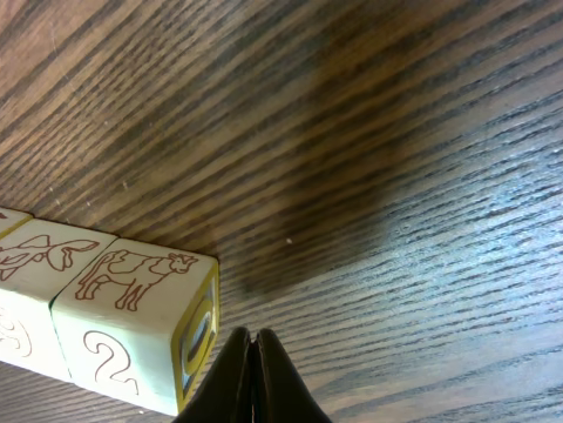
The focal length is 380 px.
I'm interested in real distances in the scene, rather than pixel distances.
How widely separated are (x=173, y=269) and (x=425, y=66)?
0.072 metres

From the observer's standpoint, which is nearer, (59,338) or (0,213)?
(59,338)

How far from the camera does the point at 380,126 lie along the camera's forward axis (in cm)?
7.8

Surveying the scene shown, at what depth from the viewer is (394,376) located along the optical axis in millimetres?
110

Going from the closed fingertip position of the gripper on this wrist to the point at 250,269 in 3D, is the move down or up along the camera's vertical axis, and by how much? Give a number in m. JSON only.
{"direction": "up", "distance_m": 0.019}

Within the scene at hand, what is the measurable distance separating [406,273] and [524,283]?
2.5cm

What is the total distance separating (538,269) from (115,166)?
0.333 ft

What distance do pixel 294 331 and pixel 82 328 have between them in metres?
0.056

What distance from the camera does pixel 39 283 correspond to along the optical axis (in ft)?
0.284

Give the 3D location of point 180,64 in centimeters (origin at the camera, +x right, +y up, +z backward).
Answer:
(-2.2, 3.1, -8.0)

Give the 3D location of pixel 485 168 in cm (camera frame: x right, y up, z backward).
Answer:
(4.0, 0.8, -7.8)

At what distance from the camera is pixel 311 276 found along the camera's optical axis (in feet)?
0.325

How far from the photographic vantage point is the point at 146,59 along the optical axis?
81 mm

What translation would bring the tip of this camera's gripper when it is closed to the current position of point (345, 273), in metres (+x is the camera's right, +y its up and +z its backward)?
(0.024, 0.019, -0.002)

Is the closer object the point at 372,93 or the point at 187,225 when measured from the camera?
the point at 372,93

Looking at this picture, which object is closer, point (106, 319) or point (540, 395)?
point (106, 319)

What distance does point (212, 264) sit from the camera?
10.0 cm

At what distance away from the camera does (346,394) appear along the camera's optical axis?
118mm

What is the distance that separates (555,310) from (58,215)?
13.1cm

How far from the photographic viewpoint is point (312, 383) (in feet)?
0.389

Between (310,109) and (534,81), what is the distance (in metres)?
0.039

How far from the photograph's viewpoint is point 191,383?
0.097 metres

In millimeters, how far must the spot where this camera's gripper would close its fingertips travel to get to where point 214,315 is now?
17

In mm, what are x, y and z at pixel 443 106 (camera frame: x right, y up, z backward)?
(30, 20, -74)

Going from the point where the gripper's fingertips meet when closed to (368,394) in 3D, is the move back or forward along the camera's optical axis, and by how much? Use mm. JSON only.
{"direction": "forward", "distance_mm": 21}
